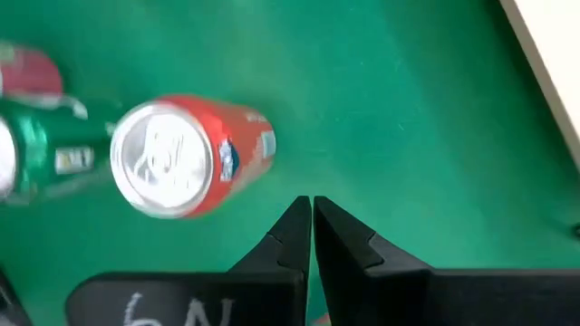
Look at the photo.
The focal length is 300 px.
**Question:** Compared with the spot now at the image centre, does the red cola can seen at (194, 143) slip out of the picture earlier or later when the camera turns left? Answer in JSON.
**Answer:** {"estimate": "later"}

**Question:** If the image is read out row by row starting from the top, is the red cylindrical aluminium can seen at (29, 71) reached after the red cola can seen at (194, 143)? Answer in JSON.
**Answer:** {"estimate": "no"}

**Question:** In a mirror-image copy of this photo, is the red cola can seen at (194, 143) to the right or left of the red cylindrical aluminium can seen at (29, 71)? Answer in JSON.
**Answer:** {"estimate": "left"}

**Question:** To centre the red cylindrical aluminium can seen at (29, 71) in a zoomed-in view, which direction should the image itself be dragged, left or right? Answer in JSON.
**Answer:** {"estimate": "right"}

